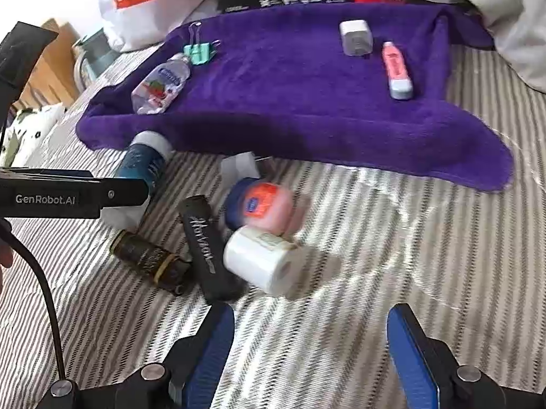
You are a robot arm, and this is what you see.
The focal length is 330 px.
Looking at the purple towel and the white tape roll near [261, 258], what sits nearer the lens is the white tape roll.
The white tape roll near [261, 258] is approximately 2.7 cm in width.
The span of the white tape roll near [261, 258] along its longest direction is 4.0 cm.
